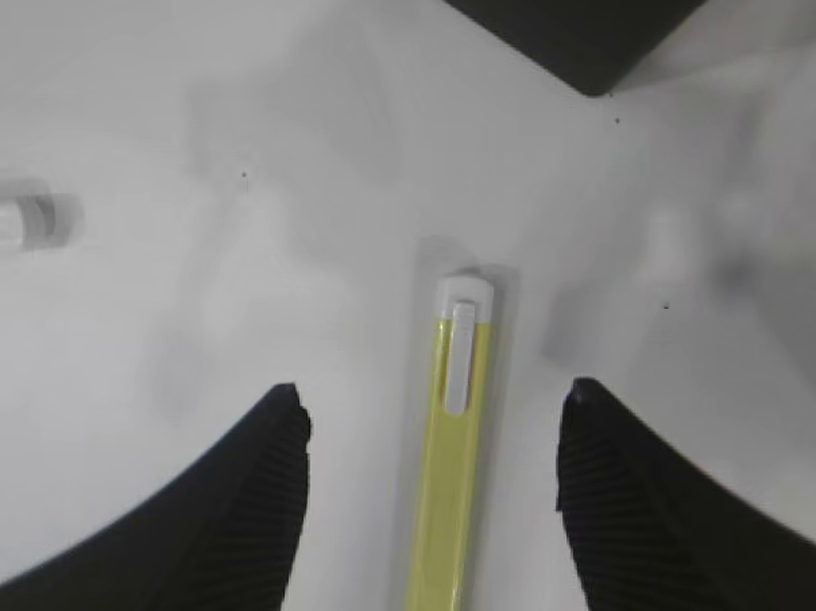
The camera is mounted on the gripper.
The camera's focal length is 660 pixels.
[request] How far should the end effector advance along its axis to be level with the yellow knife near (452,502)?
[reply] 38 millimeters in the pointing direction.
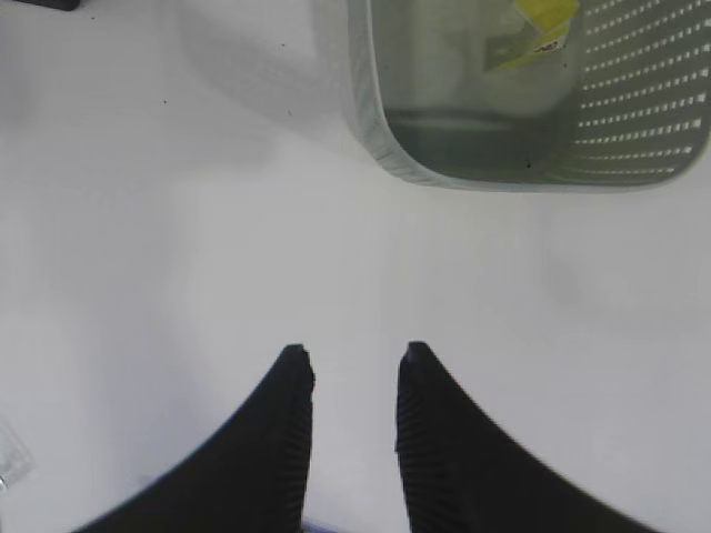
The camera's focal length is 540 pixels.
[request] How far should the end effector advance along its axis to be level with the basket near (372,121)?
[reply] 131 millimeters in the pointing direction.
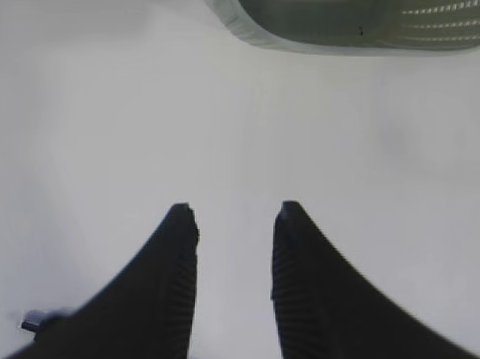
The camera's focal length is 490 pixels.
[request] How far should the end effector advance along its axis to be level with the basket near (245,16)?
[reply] 110 millimeters in the pointing direction.
